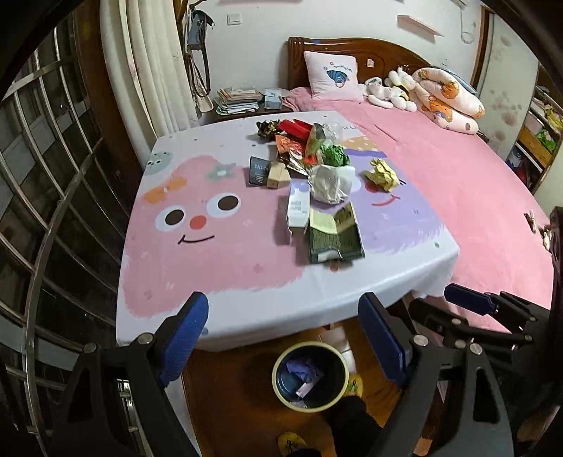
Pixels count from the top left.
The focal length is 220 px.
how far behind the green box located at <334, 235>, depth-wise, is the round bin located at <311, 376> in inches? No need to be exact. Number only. 15
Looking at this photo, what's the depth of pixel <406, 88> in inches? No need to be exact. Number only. 47
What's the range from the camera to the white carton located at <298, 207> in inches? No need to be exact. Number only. 14
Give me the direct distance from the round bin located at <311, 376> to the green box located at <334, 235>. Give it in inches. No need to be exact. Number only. 26
